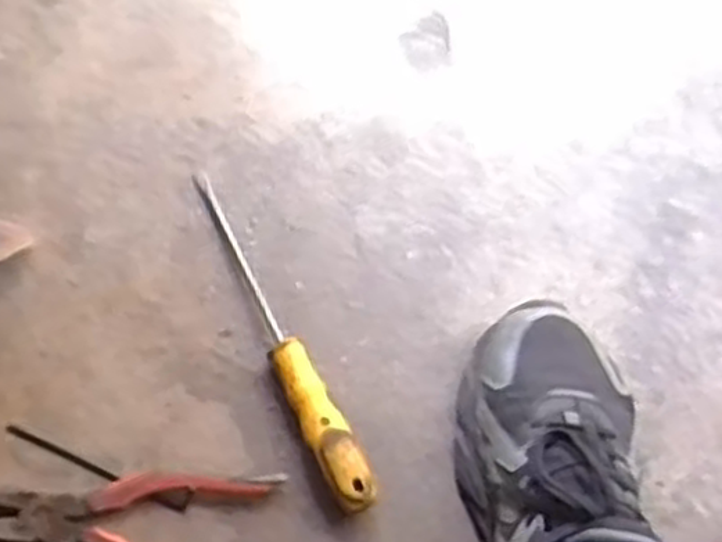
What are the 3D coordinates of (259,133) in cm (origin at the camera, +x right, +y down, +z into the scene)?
(-7.2, -9.7, 72.9)

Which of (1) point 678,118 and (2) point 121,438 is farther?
(1) point 678,118

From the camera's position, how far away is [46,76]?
724 mm

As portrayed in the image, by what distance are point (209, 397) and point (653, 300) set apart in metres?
0.317

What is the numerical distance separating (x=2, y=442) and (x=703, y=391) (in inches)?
18.45

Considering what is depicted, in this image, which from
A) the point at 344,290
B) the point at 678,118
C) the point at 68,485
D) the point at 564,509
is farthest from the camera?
the point at 678,118

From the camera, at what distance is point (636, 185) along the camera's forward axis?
2.500ft

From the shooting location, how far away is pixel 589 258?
0.737 meters

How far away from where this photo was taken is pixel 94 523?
616 millimetres

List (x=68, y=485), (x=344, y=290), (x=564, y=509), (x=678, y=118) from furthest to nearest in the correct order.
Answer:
(x=678, y=118) → (x=344, y=290) → (x=68, y=485) → (x=564, y=509)

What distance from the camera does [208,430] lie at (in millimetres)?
657

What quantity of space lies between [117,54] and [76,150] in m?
0.082

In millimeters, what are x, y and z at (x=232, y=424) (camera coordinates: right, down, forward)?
(-83, 99, 658)

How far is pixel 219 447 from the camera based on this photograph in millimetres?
654

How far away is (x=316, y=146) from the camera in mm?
731

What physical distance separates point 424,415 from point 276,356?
0.349ft

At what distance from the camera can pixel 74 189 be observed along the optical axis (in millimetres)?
697

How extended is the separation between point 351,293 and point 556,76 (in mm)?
229

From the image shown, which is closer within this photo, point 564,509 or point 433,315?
point 564,509

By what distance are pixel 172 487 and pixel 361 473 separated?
0.377 ft

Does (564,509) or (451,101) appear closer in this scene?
(564,509)

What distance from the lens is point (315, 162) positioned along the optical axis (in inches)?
28.56

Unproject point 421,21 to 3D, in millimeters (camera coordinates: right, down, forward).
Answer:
(46, -188, 781)
